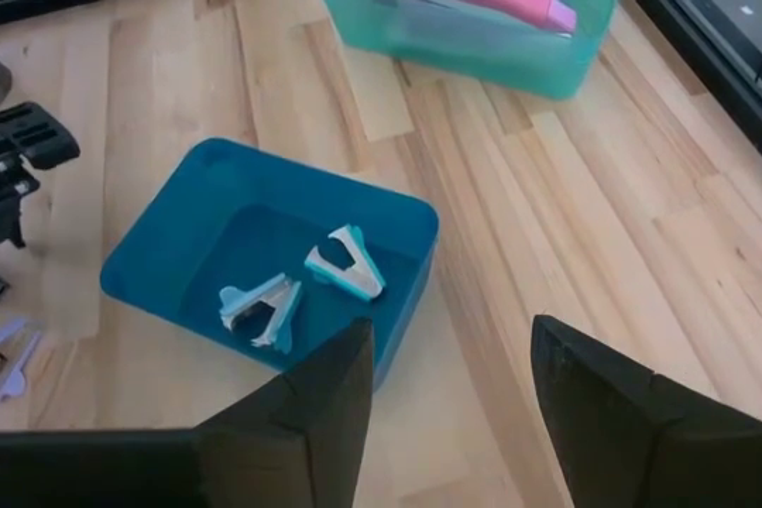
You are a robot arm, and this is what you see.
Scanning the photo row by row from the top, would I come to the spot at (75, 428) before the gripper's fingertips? No.
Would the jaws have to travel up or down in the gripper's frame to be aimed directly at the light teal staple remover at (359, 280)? For pointing at the light teal staple remover at (359, 280), the required vertical shift in the gripper's frame is down.
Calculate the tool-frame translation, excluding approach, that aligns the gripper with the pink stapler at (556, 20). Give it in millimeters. To center the pink stapler at (556, 20) on the tool axis, the gripper moves 106 mm to the right and 106 mm up.
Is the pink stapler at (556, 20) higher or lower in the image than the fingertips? In the image, the pink stapler at (556, 20) appears higher than the fingertips.
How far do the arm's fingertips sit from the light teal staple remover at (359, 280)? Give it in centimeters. The gap between the jaw tips and the light teal staple remover at (359, 280) is about 21.3 cm.
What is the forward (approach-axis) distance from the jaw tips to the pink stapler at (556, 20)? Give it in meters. The fingertips would come level with the pink stapler at (556, 20) after a forward move of 0.319 m.
